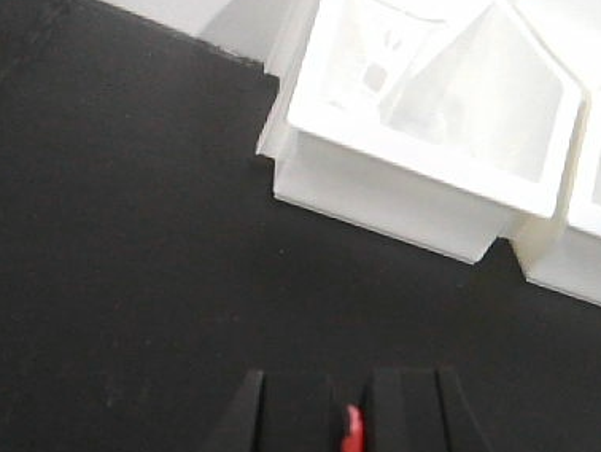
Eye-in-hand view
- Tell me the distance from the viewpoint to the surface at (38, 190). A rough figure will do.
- 364 millimeters.
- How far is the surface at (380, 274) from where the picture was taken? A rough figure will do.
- Close to 410 millimeters.
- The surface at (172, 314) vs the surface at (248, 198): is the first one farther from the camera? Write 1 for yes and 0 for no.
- 0
